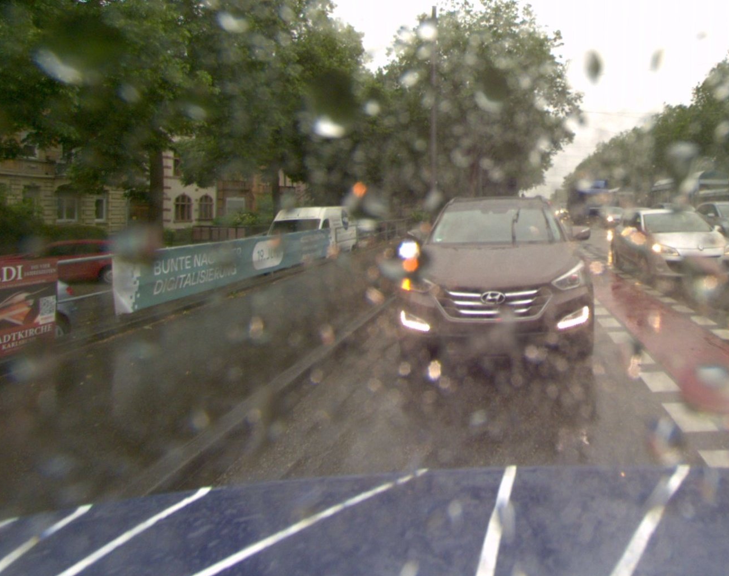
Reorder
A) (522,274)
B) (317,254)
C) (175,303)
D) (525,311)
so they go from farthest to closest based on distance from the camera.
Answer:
1. (317,254)
2. (175,303)
3. (522,274)
4. (525,311)

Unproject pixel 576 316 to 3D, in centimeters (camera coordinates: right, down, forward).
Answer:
(185, 28, 423)

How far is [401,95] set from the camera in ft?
116

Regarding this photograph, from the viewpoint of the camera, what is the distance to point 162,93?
501 inches

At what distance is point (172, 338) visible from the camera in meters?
7.43

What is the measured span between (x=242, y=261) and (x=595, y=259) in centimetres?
998

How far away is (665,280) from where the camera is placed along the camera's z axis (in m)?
8.20

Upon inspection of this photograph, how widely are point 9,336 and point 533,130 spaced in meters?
35.3

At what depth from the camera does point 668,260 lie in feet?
26.8

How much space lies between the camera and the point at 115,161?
45.9ft

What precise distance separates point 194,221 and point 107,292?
4350 centimetres

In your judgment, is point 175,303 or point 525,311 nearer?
point 525,311

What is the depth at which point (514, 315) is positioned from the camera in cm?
426

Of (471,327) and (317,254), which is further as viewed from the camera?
(317,254)

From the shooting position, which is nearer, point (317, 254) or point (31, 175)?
point (317, 254)

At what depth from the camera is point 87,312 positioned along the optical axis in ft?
23.0

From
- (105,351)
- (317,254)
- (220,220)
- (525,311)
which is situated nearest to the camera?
(525,311)

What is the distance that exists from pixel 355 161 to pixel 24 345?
95.0 ft

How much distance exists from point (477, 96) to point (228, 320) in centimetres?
2782

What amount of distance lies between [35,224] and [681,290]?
25.0 metres

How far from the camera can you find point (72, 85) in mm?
9848

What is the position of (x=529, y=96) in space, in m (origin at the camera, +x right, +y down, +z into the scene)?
(10.64, -12.40, 30.82)

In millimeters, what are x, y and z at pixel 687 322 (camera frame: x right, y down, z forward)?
(4419, 566, 6285)
